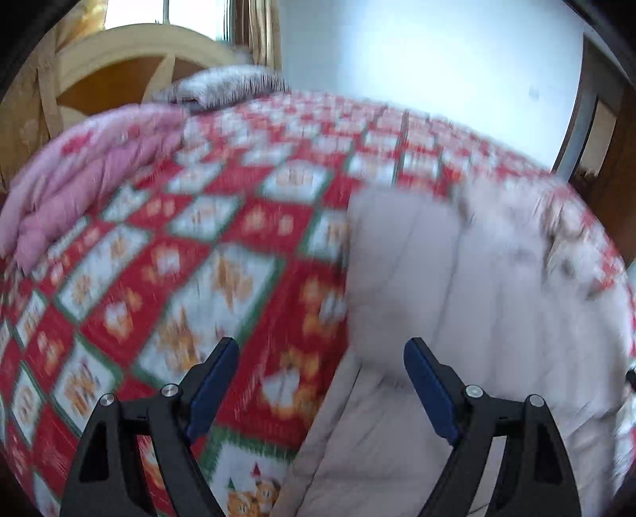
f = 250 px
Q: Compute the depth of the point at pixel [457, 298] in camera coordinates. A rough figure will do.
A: 19 cm, roughly.
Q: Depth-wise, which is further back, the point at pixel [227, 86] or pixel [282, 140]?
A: I think the point at pixel [227, 86].
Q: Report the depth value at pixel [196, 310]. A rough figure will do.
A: 20 cm or so.
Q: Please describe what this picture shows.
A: The picture shows a bed with a red and white patterned cover, a pink blanket and a pale quilted item on it, and black gripper fingers in the foreground.
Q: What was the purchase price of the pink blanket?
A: The photo cannot show that.
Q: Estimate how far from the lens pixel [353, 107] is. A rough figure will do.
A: 79 cm from the camera.
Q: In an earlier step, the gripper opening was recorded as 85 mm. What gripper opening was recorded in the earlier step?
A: It was 85 mm.
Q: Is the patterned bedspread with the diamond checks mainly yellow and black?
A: No, the patterned bedspread is mainly red and white, with green lines.
